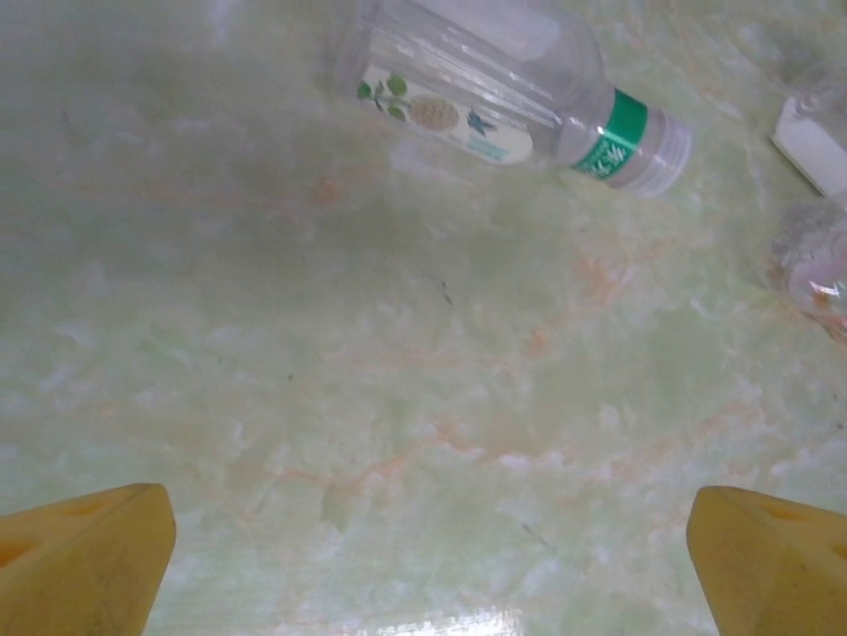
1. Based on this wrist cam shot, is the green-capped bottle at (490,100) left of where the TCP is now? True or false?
False
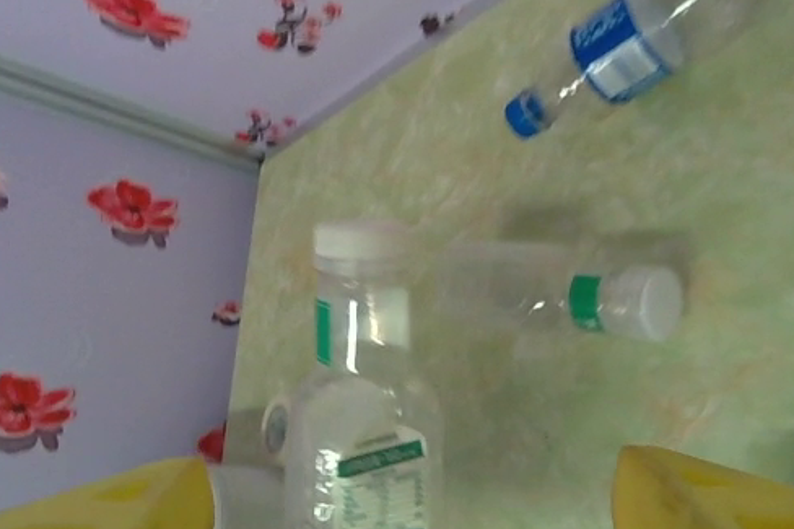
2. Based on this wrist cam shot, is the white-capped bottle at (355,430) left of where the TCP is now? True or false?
True
